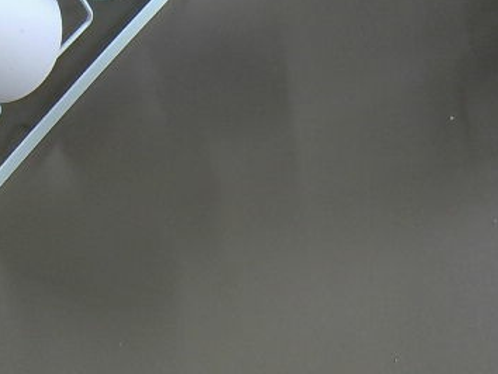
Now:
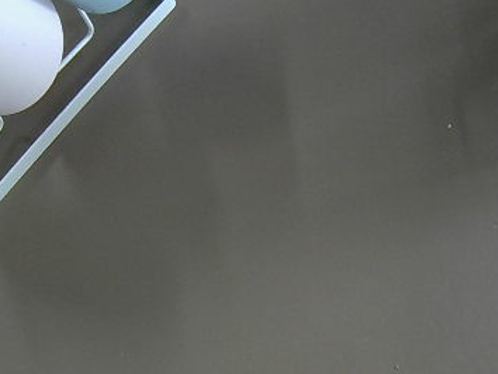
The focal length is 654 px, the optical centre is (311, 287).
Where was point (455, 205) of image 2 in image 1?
[456, 198]
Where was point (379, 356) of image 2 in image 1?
[377, 349]
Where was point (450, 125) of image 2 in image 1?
[453, 117]
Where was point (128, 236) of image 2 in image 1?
[127, 226]
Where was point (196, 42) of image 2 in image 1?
[197, 29]
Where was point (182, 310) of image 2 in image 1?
[180, 300]
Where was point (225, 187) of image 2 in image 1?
[225, 177]
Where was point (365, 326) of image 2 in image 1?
[364, 319]
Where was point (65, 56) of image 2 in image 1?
[64, 43]
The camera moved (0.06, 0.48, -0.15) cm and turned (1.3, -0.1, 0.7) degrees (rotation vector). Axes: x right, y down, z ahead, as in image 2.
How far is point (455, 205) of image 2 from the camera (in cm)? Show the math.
In image 1: (456, 198)
Lens distortion: small
Corrected for the turn = (456, 198) rotated by (-1.3, 0.1, -0.7) degrees = (456, 211)
Shift in y = 211 − 205 = 6 px, too small to triangulate
Depth ≈ 44.3 cm
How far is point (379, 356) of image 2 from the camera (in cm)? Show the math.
In image 1: (377, 349)
Lens distortion: small
Corrected for the turn = (377, 349) rotated by (-1.3, 0.1, -0.7) degrees = (379, 363)
Shift in y = 363 − 356 = 7 px, too small to triangulate
Depth ≈ 42.4 cm
